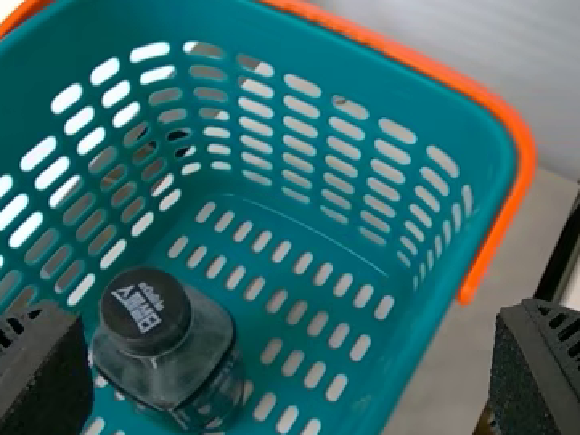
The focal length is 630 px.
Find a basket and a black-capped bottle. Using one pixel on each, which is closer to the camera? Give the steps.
Basket: at (349, 145), depth ~ 41.3 cm
Black-capped bottle: at (172, 352), depth ~ 30.5 cm
Comparison: 30.5 < 41.3
Answer: black-capped bottle
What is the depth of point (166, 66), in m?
0.41
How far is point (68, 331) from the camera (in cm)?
10.7
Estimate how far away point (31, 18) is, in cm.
32.1
